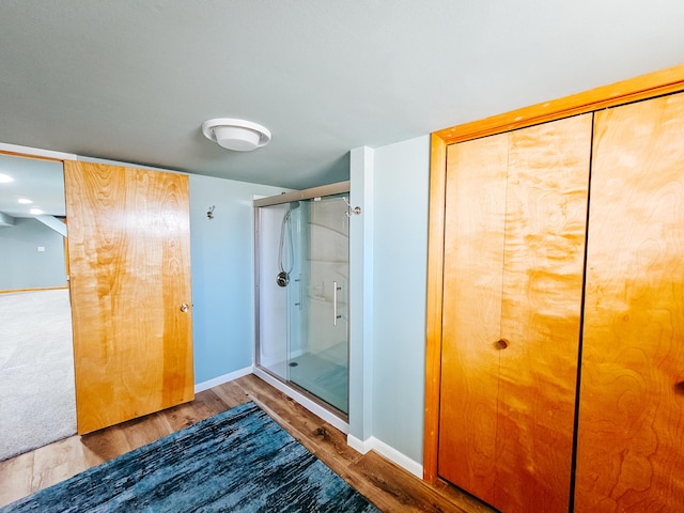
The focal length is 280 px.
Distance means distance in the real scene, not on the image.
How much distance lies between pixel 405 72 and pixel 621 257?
1.18 meters

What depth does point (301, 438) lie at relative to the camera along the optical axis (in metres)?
2.14

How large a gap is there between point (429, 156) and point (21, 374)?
4596 millimetres

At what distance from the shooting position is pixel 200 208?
2.75m

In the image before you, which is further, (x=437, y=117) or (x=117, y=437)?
(x=117, y=437)

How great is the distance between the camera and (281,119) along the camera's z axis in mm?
1457

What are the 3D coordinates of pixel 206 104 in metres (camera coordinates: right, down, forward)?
(-0.63, -0.70, 1.28)

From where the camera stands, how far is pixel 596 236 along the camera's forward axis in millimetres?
1217

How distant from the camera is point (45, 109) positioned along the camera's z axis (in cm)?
134

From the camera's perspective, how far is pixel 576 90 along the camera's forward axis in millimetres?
1191

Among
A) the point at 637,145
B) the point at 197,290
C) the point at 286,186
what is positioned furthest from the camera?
the point at 286,186

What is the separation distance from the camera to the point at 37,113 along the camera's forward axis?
1378 mm

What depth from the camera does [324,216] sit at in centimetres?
273

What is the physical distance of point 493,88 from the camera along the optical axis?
1179 mm

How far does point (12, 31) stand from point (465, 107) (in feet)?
5.47

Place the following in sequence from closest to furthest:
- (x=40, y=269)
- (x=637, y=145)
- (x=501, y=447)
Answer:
1. (x=637, y=145)
2. (x=501, y=447)
3. (x=40, y=269)

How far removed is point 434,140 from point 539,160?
545 mm

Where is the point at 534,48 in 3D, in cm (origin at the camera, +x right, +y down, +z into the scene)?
(64, -69, 93)

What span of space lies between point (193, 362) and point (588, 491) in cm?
293

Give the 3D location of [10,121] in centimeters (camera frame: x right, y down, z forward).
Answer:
(-174, -71, 145)

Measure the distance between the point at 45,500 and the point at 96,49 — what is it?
2335 mm

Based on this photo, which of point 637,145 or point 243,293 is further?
point 243,293
